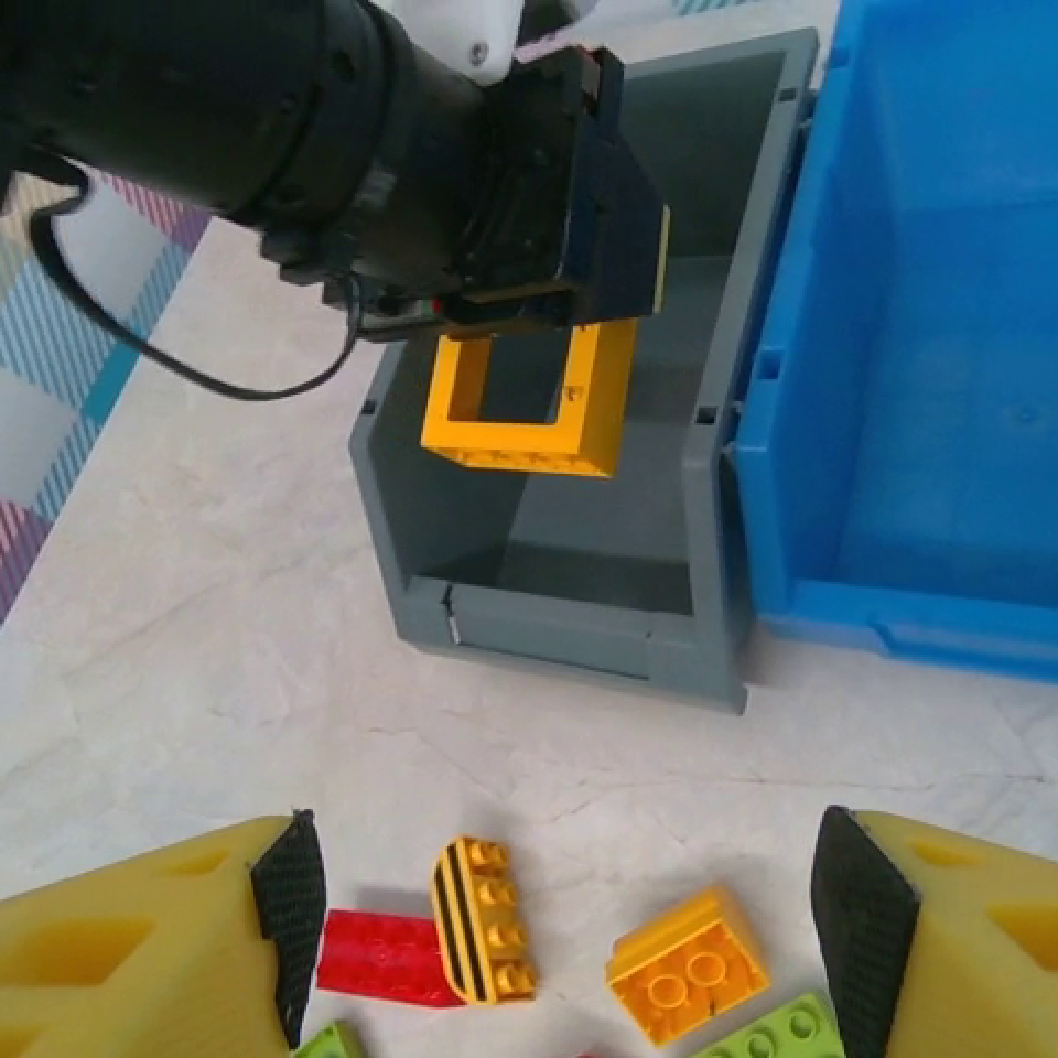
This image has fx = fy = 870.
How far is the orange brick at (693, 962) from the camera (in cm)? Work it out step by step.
Physical span ≈ 5.1 cm
Opposite edges: (621, 1004), (749, 931)
Apparent span = √((749 − 621)² + (1004 − 931)²) = 147 px
Depth = focal length × physical span / apparent span = 870 × 5.1 / 147 = 30.2 cm
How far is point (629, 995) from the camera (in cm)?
30.0
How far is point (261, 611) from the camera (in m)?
0.491
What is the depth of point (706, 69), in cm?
35.0
